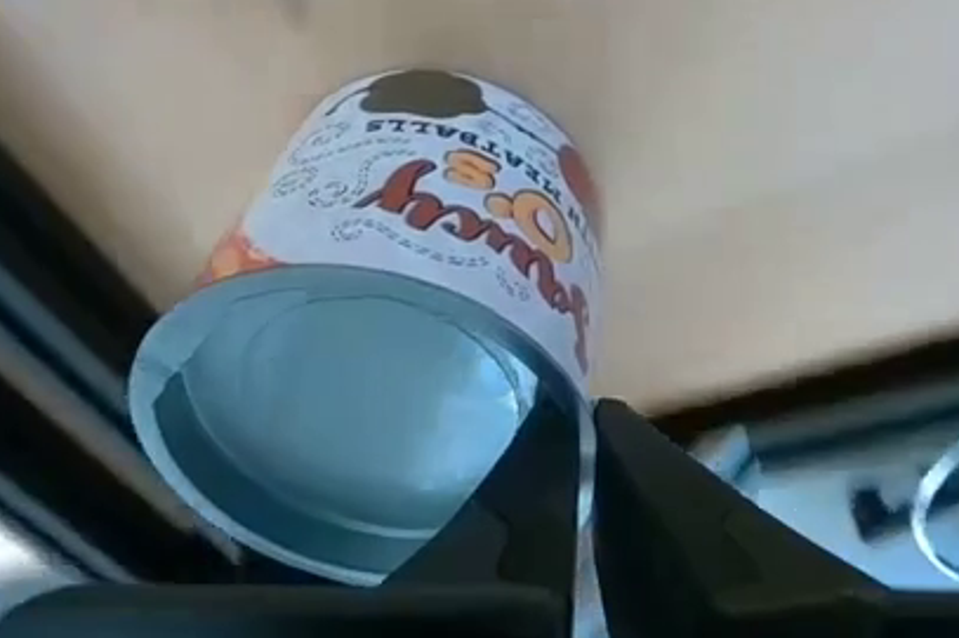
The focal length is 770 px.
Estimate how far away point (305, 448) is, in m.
0.128
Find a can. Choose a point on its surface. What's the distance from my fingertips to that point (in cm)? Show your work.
Where the fingertips would meet: pixel (572, 432), depth ~ 11.0 cm
Can: pixel (378, 330), depth ~ 12.4 cm
Forward = object depth - fingertip depth = 12.4 - 11.0 = 1.4 cm
Right of the fingertips ~ -3.0 cm
Down from the fingertips ~ -1.4 cm
Total distance = sqrt(forward**2 + right**2 + down**2) = sqrt(1.4**2 + (-3.0)**2 + (-1.4)**2) = 3.6 cm
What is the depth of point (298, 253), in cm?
9.4
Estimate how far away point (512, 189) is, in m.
0.110
